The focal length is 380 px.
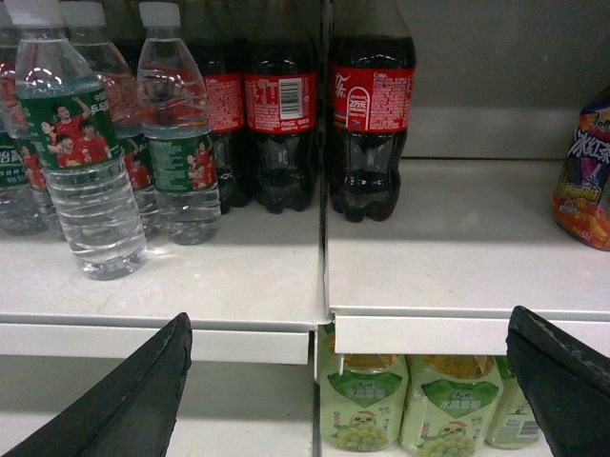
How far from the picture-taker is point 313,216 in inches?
18.06

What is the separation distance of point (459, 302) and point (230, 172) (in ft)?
0.925

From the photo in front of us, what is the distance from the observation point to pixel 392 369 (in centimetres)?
39.7

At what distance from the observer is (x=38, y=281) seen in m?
0.347

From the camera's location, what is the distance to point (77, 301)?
32.5 centimetres

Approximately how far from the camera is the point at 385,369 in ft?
1.293

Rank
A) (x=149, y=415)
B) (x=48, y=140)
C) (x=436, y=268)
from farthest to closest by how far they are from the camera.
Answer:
(x=436, y=268) > (x=48, y=140) > (x=149, y=415)

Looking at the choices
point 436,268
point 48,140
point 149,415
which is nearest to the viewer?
point 149,415

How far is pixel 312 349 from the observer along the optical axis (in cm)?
32.3

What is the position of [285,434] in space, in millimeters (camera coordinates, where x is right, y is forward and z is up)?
(-34, 484, -252)

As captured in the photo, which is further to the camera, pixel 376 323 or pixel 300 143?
pixel 300 143

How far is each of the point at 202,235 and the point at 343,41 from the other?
0.243 m

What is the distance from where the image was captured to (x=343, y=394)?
1.349 feet

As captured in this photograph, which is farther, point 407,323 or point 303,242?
point 303,242

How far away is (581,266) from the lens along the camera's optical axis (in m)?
0.358

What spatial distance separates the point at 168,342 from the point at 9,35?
0.369m

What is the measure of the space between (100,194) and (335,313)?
0.705 ft

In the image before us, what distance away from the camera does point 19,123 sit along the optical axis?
13.24 inches

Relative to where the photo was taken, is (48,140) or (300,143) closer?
(48,140)

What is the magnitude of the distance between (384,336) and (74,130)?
285 mm

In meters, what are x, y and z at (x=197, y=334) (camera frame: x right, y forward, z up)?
(-0.093, 0.308, -0.079)

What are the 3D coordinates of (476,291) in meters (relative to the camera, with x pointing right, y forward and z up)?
(0.141, 0.324, -0.046)

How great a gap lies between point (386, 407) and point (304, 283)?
18.1 cm
